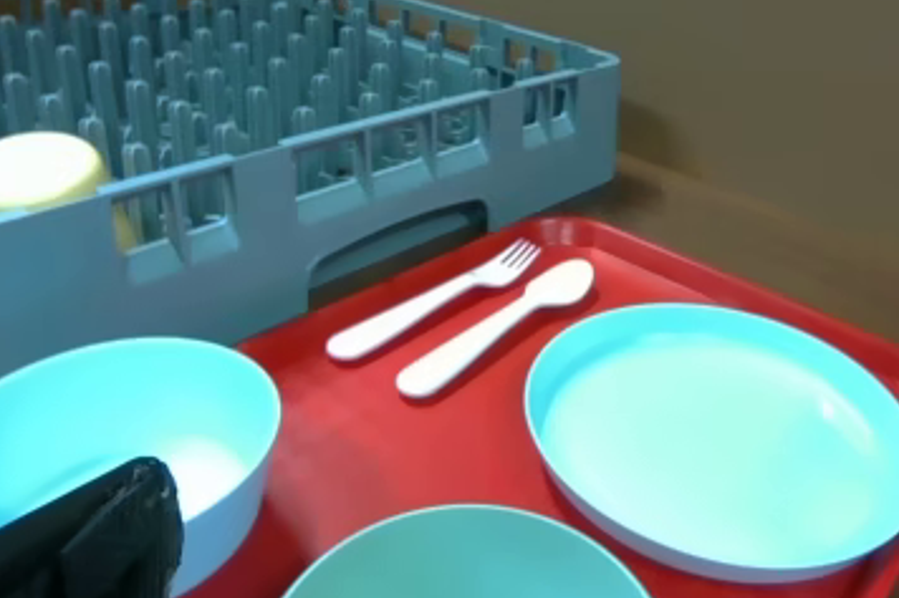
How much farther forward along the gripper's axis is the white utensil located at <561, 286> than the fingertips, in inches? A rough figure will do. 14
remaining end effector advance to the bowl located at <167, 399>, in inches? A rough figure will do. 8
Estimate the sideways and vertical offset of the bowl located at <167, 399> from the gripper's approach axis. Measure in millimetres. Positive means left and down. (173, 149)
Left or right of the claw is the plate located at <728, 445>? right
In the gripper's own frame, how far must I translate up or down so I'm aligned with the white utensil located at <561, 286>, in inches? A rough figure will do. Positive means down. 7
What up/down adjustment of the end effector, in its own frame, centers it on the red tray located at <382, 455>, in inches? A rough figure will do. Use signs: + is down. 7
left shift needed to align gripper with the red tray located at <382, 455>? yes
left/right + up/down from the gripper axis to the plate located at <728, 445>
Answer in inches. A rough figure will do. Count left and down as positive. (-3, 8)
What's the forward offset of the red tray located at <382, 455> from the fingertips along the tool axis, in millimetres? 211
